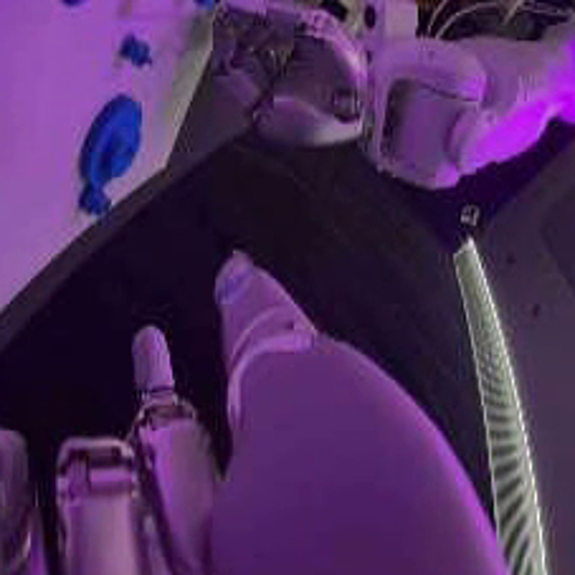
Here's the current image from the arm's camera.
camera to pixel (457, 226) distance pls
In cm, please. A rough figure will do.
254cm
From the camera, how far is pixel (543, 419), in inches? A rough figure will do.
55in
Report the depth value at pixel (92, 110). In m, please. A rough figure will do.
0.20m
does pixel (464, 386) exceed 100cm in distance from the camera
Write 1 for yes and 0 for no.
1
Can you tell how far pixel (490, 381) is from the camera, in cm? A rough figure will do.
180cm
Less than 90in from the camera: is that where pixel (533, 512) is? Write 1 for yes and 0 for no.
1
